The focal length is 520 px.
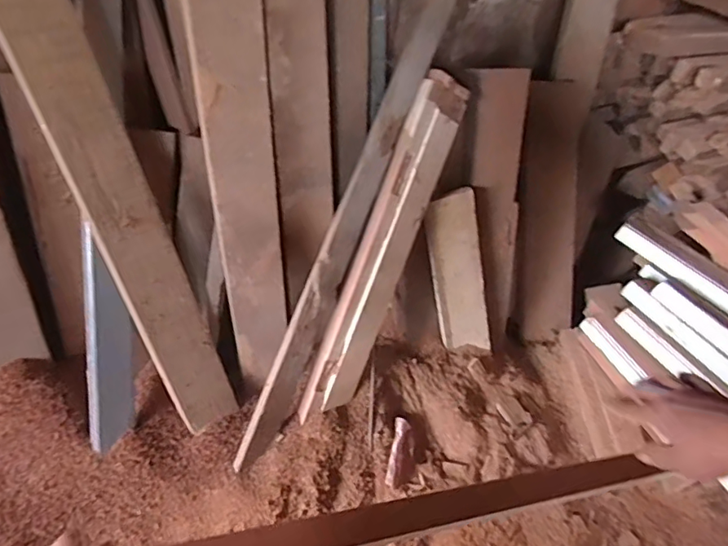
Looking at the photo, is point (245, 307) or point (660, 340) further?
point (660, 340)

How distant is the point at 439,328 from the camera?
1.451m

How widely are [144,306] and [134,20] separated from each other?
0.566 meters

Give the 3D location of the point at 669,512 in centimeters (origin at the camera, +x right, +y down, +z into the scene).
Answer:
(83.8, 65.8, 141.2)

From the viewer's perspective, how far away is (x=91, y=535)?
3.424 ft

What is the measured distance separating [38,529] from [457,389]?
1001mm

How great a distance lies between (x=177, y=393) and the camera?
3.680 ft

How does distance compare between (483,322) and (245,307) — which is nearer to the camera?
(245,307)

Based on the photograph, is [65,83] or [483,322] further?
[483,322]

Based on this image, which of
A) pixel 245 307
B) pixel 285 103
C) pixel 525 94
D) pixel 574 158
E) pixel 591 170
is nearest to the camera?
pixel 285 103

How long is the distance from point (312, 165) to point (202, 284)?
36.3cm

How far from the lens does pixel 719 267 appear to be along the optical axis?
142.8 cm

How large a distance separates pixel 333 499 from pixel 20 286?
791 millimetres

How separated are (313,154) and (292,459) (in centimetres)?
67.7

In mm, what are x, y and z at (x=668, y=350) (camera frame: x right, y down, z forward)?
(791, 203, 1348)

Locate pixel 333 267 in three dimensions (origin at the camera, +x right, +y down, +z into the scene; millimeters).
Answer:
(-67, -11, 1152)

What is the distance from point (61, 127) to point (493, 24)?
1451mm

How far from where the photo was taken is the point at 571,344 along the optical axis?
1.654 meters

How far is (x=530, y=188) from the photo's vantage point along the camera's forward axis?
1.626 m

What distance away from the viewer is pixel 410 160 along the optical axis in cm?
118.3

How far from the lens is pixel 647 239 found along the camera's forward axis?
1.460 meters

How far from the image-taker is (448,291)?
140.5 centimetres

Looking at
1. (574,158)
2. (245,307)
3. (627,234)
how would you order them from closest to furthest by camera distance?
(245,307) → (627,234) → (574,158)
